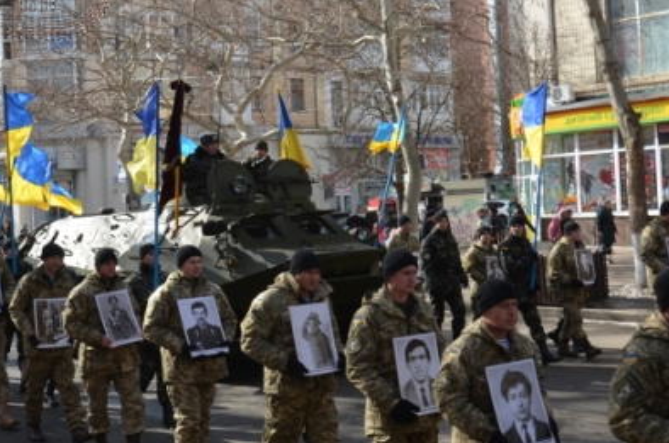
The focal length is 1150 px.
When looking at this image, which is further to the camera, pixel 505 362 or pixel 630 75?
pixel 630 75

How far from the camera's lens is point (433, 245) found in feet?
47.8

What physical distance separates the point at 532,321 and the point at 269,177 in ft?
13.1

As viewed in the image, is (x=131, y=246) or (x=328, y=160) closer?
(x=131, y=246)

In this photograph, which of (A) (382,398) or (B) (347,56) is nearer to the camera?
(A) (382,398)

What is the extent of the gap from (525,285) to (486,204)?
1154cm

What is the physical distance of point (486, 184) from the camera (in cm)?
2759

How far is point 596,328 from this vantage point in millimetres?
16871

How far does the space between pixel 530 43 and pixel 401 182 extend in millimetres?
13264

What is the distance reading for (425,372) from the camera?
6453 millimetres

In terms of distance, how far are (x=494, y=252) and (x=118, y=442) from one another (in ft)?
19.1

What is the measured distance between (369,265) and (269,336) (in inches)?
253

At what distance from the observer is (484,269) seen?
549 inches

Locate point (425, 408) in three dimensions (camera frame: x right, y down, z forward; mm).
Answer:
(490, 1017, 6301)

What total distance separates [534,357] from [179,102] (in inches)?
281

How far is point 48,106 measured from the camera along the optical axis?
3109 cm

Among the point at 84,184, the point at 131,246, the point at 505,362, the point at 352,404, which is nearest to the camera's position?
the point at 505,362

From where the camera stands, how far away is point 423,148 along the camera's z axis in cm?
4541

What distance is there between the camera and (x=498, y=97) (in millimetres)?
42361

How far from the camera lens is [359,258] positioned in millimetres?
13590

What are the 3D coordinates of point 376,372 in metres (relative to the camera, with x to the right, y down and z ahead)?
(0.23, 0.83, 6.38)

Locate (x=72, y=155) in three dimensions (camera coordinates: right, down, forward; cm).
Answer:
(-1096, -277, 4731)

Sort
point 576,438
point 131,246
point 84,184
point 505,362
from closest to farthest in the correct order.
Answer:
point 505,362, point 576,438, point 131,246, point 84,184
